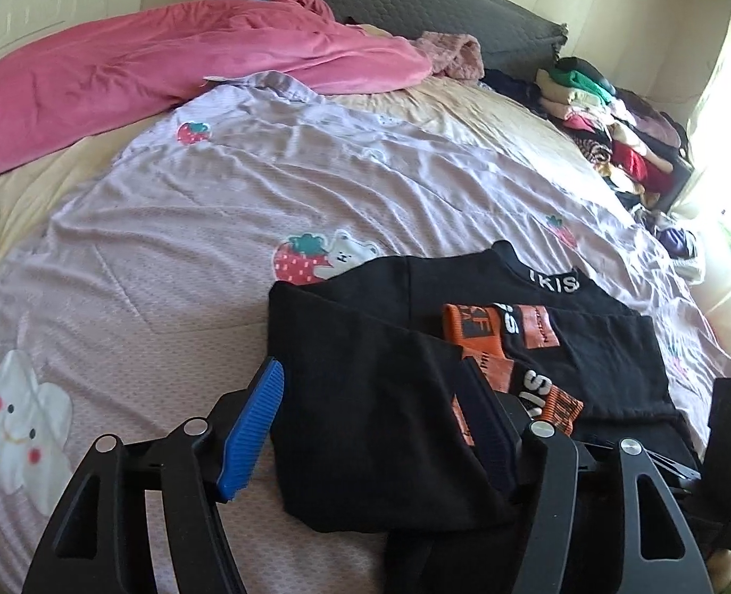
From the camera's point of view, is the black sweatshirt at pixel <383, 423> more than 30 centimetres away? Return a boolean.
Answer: False
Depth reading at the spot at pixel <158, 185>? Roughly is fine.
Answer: 30 centimetres
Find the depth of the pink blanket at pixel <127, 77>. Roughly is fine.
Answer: 39 centimetres
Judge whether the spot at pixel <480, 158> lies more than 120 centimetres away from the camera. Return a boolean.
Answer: False
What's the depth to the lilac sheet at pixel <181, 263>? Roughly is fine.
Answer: 24 centimetres
